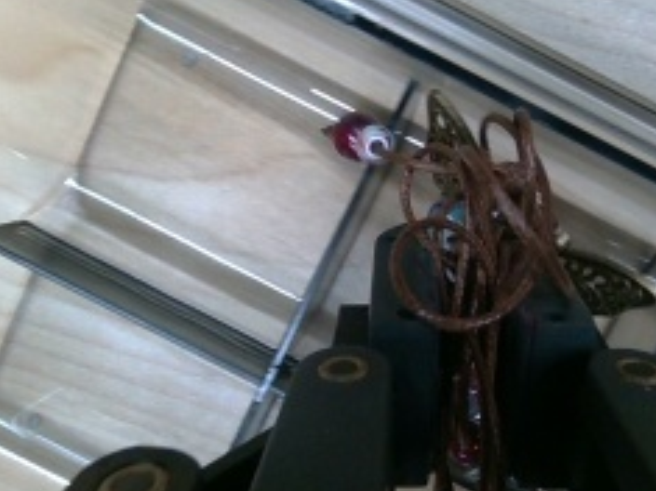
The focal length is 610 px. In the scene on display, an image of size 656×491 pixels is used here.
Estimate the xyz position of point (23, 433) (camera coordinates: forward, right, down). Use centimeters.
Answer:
(15.0, -7.0, 4.4)

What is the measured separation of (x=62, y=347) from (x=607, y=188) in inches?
4.89

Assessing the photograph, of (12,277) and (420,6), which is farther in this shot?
(12,277)

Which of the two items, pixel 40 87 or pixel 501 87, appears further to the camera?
pixel 40 87

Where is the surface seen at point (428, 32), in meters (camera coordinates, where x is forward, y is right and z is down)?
(0.080, 0.014, -0.029)

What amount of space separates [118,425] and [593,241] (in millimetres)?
114

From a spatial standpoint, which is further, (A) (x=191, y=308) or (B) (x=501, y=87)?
(A) (x=191, y=308)

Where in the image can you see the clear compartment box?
[96,218]

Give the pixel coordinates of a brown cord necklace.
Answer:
(473,235)

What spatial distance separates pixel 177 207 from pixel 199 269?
1.4 centimetres

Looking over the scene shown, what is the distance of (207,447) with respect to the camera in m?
0.142

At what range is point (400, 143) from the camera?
0.121 metres

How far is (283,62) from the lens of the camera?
0.127 metres

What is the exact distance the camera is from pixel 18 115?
0.141 m

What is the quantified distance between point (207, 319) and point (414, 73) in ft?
0.226

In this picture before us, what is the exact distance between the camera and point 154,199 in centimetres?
13.6

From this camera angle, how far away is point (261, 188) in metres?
0.132

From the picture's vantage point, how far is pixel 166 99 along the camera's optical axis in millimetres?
133

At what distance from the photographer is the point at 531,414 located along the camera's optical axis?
2.98 inches
